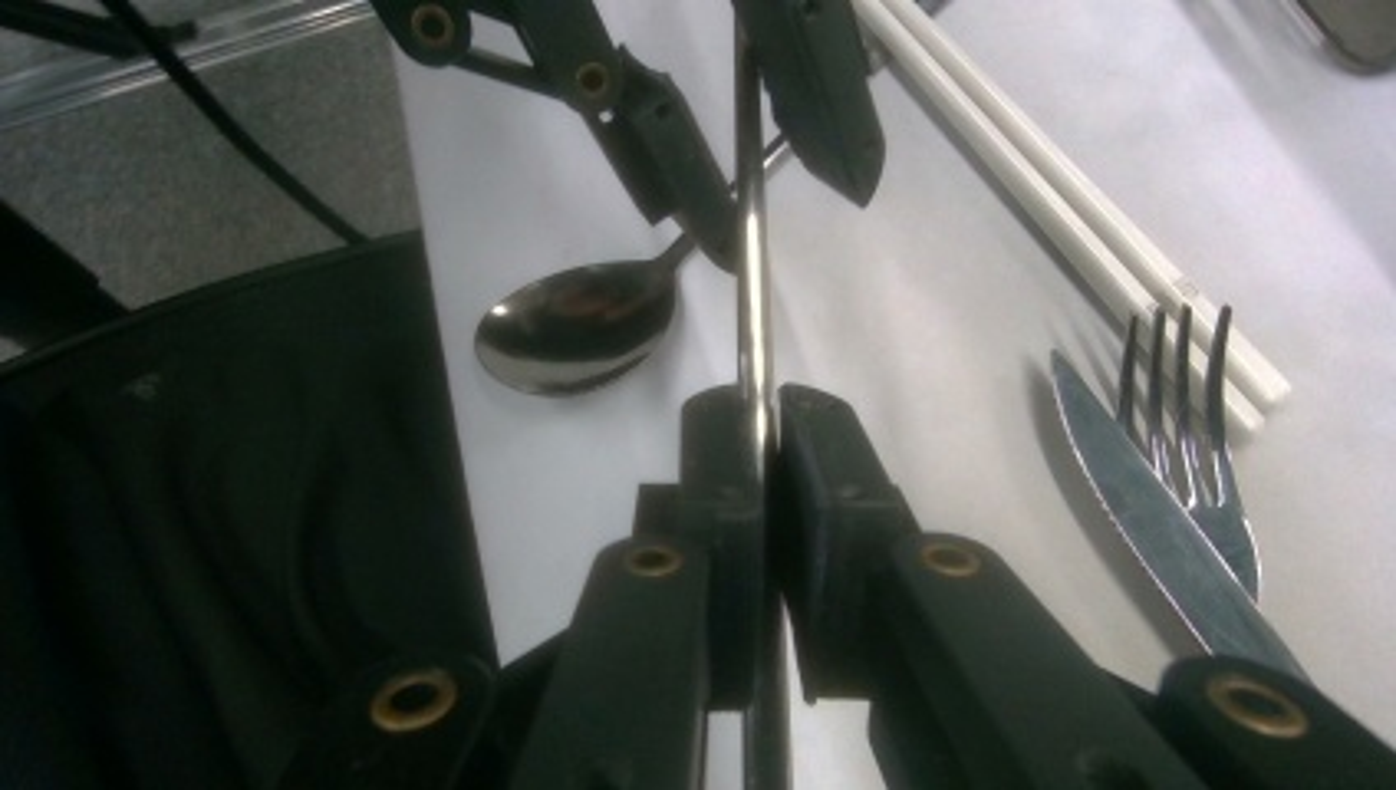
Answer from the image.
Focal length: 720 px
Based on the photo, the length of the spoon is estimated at 48 millimetres.
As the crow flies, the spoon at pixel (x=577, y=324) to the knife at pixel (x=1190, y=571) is 137 millimetres.
